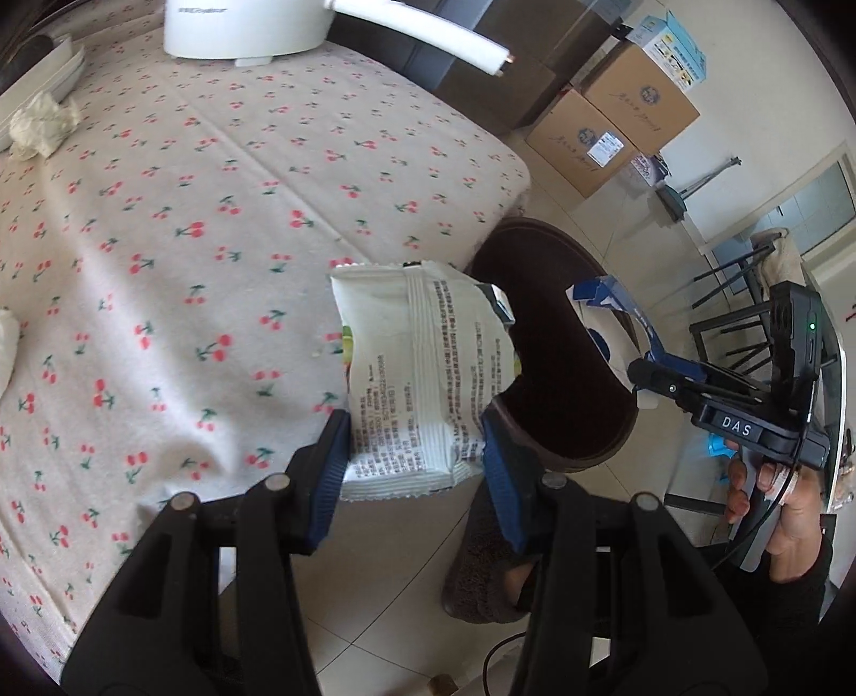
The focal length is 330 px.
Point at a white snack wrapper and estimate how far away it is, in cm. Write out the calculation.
Pixel: (432, 354)
Edges: (349, 382), (513, 375)
Size in pixels = sqrt((513 - 349)^2 + (382 - 375)^2) = 164 px
Real size ≈ 6.7 cm
Distance from the camera = focal length * real size / size in pixels = 330 * 6.7 / 164 = 13.5 cm
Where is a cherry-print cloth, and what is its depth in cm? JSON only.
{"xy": [167, 255], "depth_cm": 13.7}
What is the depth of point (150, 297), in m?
0.126
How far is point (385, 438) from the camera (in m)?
0.118
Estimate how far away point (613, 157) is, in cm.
86.5
